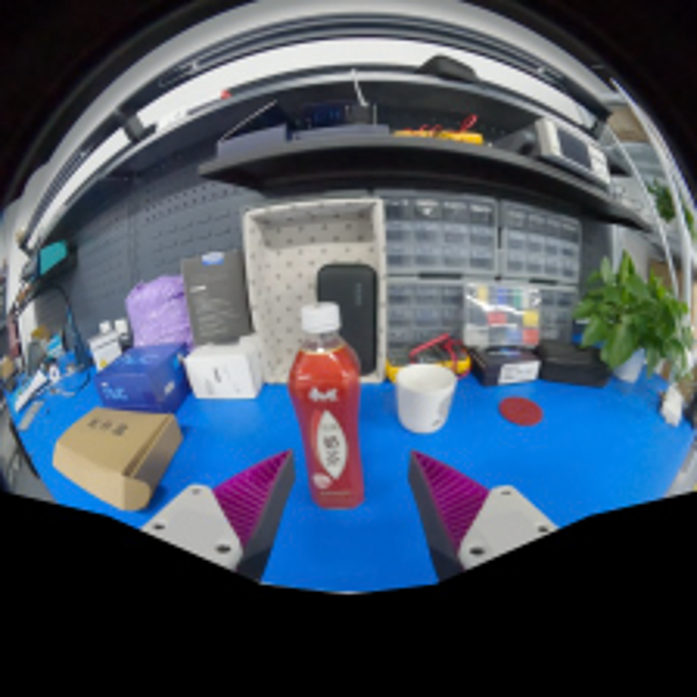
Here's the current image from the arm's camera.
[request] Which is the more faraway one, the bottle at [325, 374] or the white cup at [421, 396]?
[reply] the white cup
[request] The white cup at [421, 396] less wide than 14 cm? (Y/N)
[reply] Y
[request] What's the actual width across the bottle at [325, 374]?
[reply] about 5.4 cm
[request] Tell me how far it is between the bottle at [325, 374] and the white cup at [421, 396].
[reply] about 19.1 cm
